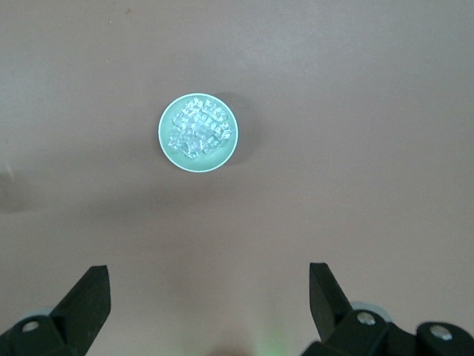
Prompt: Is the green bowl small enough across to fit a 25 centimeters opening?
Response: Yes

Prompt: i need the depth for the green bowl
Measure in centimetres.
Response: Around 59.8 centimeters.

